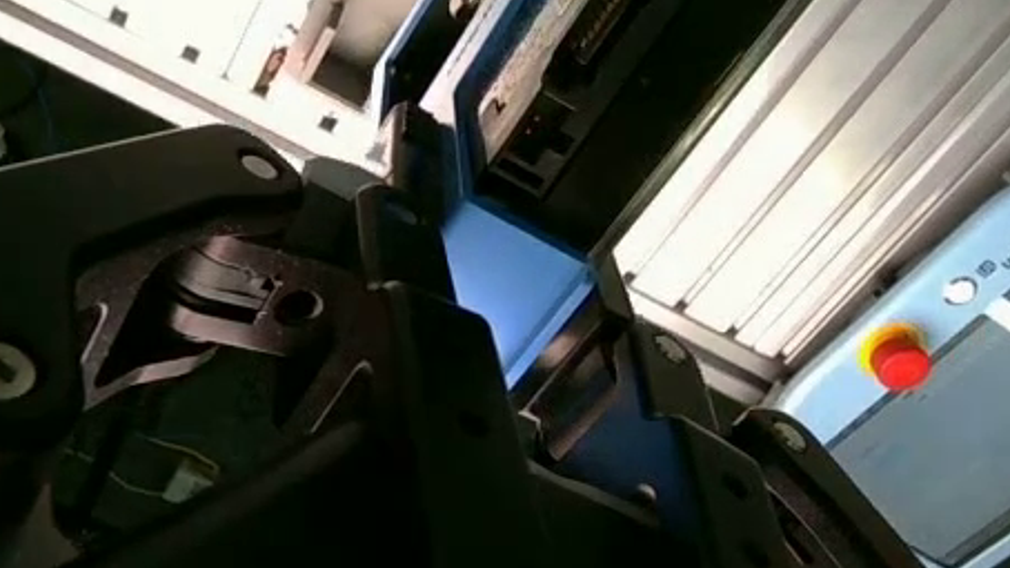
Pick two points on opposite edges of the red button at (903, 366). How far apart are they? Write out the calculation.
Real size ≈ 3.0 cm
Endpoints: (880, 343), (919, 382)
Size in the image = sqrt((919 - 880)^2 + (382 - 343)^2) = 55 px
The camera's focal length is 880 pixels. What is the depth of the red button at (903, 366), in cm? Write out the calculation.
Depth = focal length * real size / size in the image = 880 * 3.0 / 55 = 48.0 cm
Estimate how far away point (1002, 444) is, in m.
0.544
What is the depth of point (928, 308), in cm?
49.0
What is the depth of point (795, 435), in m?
0.124
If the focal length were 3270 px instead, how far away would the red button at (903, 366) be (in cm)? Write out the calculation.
Depth = focal length * real size / size in the image = 3270 * 3.0 / 55 = 178.4 cm
